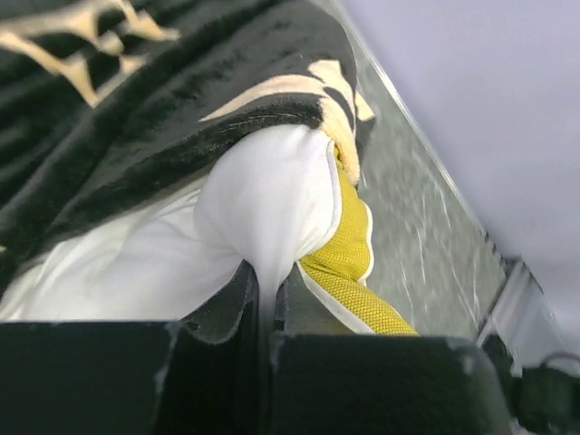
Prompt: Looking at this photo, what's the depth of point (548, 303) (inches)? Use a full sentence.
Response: Looking through the camera, point (548, 303) is about 28.7in away.

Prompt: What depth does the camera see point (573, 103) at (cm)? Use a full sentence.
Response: From the viewpoint of this photo, point (573, 103) is 51.5cm away.

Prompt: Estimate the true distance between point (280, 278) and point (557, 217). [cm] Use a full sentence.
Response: Measured in 3D, the distance from point (280, 278) to point (557, 217) is 69.7cm.

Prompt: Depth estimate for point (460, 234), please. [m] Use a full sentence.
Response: Point (460, 234) lies at roughly 0.633m from the camera.

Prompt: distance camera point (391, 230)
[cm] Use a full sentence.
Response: In this image, the depth of point (391, 230) is roughly 54.6cm.

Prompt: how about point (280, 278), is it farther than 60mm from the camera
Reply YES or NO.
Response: YES

